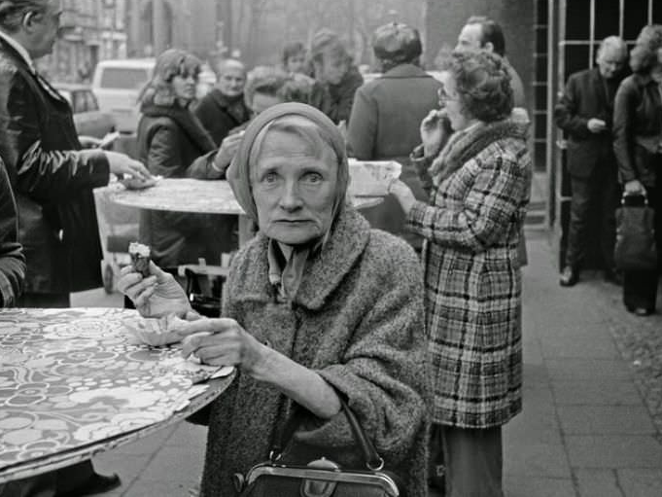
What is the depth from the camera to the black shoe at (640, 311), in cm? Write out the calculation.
Edges: (626, 310), (655, 312)
True size parallel to the image plane ≈ 20.4 cm
Size in the image = sqrt((655 - 626)^2 + (312 - 310)^2) = 29 px
Focal length ≈ 1220 px
Depth = focal length * true size / size in the image = 1220 * 20.4 / 29 = 858.2 cm
